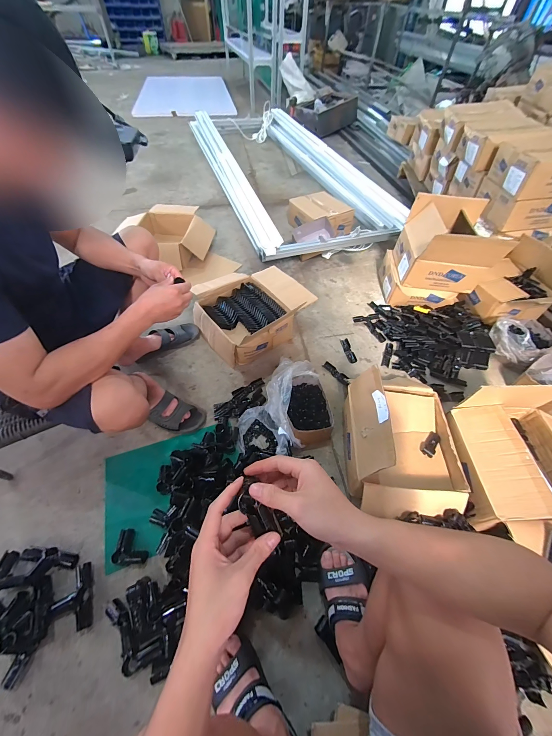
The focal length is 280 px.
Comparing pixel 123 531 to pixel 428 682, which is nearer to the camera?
pixel 428 682

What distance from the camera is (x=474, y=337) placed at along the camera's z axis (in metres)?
1.114

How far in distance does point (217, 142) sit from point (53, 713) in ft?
9.460

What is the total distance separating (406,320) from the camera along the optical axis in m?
1.215

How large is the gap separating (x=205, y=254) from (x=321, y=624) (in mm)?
1540

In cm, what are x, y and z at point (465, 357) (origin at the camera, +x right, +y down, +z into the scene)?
(75.8, -4.3, 112.0)

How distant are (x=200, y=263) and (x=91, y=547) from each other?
1269mm

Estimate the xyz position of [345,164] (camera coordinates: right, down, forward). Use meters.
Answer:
(0.482, -1.401, 1.926)

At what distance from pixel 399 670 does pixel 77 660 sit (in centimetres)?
69.8

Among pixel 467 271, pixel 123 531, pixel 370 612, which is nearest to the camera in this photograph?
pixel 370 612

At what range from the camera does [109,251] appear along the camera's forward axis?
78.0 centimetres

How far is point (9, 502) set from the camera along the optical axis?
31.09 inches

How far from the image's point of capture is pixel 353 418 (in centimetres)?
83.3

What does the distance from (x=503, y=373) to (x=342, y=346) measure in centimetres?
63.6

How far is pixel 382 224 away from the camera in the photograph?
1.598 metres

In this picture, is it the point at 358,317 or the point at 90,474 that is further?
the point at 358,317

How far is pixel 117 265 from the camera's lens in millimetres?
786

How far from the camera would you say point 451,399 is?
103.7 centimetres

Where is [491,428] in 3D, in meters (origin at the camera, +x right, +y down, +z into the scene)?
(0.615, 0.172, 0.796)

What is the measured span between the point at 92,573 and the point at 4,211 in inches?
32.58

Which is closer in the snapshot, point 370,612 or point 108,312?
point 370,612

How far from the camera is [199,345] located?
3.841 feet

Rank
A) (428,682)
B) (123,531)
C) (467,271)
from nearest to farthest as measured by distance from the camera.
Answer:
(428,682), (123,531), (467,271)
